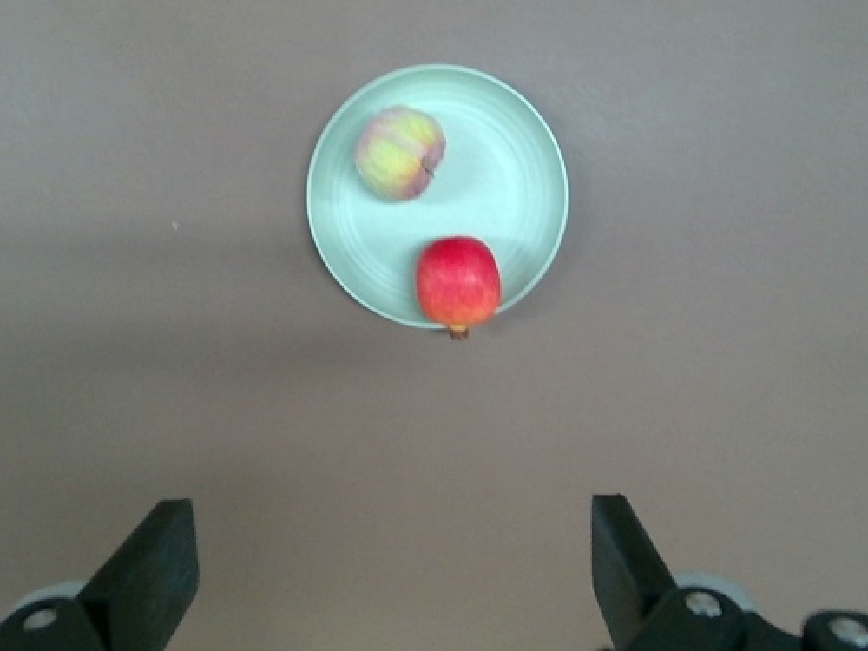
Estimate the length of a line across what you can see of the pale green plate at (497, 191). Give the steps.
Real size: about 22.6 cm
Edge pixels: (309, 226), (562, 161)
Size in pixels = sqrt((562 - 309)^2 + (226 - 161)^2) = 261 px
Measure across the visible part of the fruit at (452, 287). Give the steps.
Real size: about 6.8 cm
Edge pixels: (417, 287), (500, 287)
Size in pixels = 500 - 417 = 83 px
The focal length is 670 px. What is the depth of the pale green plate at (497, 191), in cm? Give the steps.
Depth = focal length * real size / size in pixels = 670 * 22.6 / 261 = 58.0 cm
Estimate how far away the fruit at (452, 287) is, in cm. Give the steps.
Depth = focal length * real size / size in pixels = 670 * 6.8 / 83 = 54.9 cm
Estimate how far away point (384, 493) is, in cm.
64.2
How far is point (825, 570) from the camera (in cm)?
65.3
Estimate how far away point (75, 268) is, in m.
0.612
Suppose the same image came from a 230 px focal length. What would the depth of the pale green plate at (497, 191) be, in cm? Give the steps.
Depth = focal length * real size / size in pixels = 230 * 22.6 / 261 = 19.9 cm
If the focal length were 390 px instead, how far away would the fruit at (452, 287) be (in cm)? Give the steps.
Depth = focal length * real size / size in pixels = 390 * 6.8 / 83 = 32.0 cm
